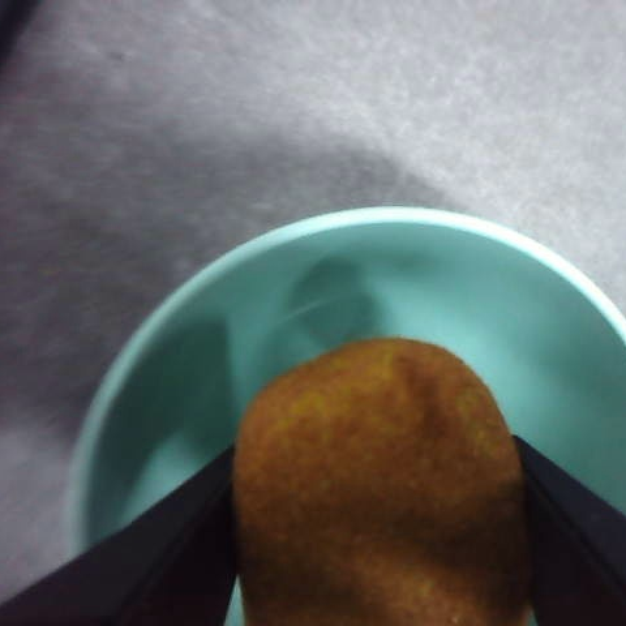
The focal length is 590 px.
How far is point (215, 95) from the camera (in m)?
0.16
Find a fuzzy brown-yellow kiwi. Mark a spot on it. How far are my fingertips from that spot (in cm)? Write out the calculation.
Where the fingertips would meet: pixel (386, 456), depth ≈ 12.3 cm
Fuzzy brown-yellow kiwi: pixel (378, 470), depth ≈ 9.0 cm
Ahead = object depth − fingertip depth = 9.0 − 12.3 = -3.3 cm
Right of the fingertips ≈ -0.1 cm
Down from the fingertips ≈ -0.6 cm
Total distance = √(ahead² + right² + down²) = √((-3.3)² + (-0.1)² + (-0.6)²) = 3.4 cm
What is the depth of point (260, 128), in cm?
16.6
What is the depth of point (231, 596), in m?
0.11
